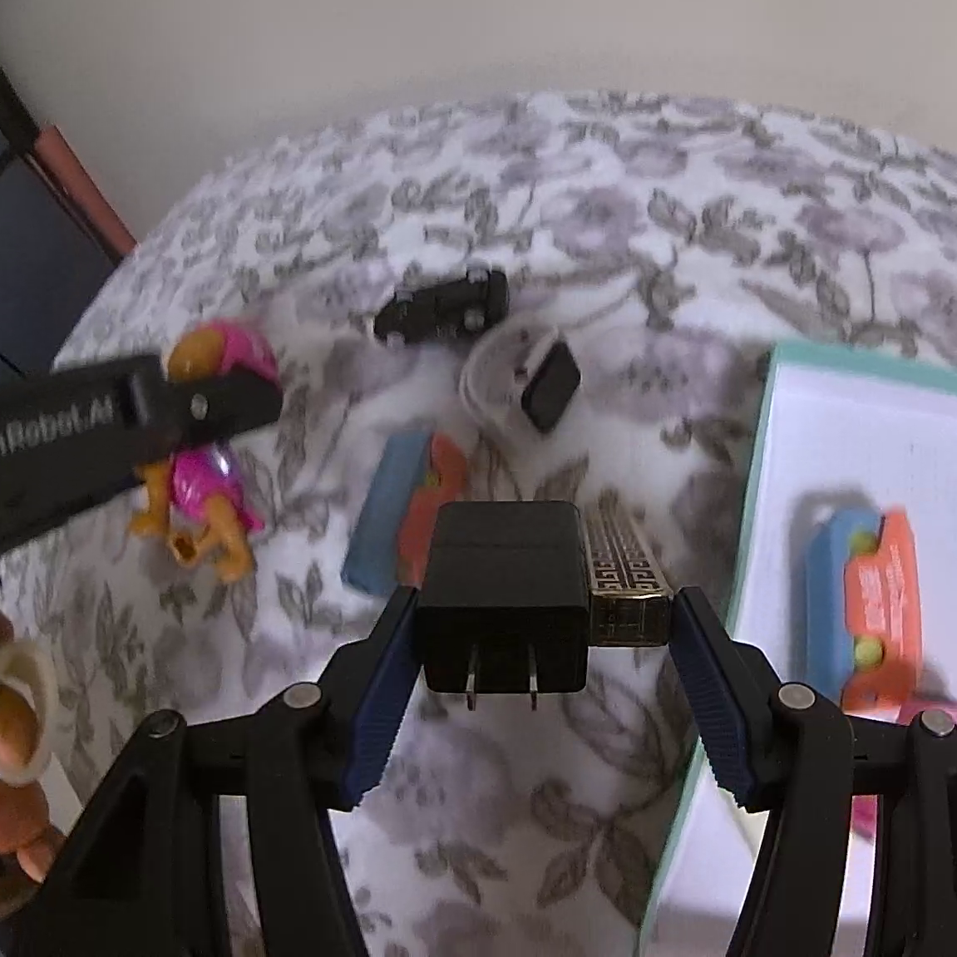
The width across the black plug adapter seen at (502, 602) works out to 3.6cm.
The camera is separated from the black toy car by 23.2cm.
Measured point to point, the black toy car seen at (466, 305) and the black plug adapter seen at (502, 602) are 16.7cm apart.
